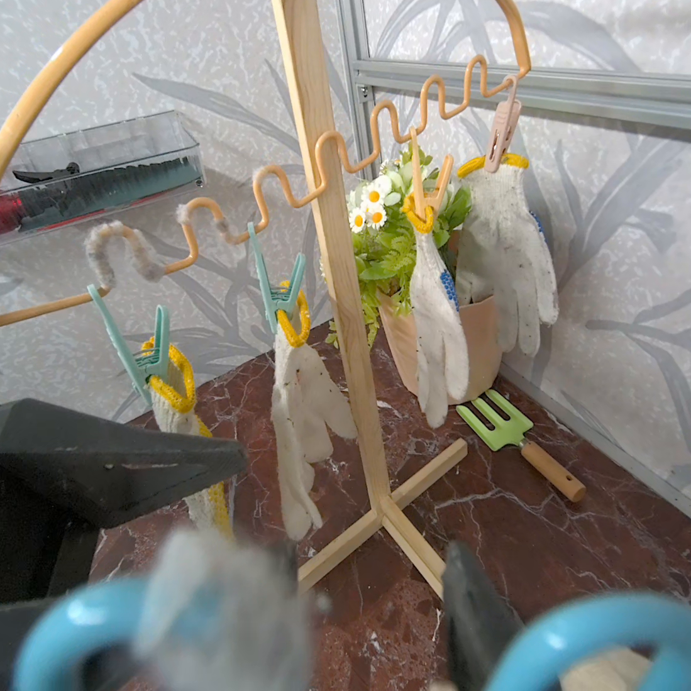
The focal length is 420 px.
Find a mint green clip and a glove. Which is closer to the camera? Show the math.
Mint green clip: pixel (150, 364), depth: about 24.9 cm
Glove: pixel (507, 268), depth: about 45.5 cm
Comparison: 24.9 < 45.5
Closer to the camera: mint green clip
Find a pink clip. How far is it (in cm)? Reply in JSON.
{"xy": [507, 116], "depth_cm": 37.2}
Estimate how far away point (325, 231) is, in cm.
30.2
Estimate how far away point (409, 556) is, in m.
0.463
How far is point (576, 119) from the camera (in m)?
0.445
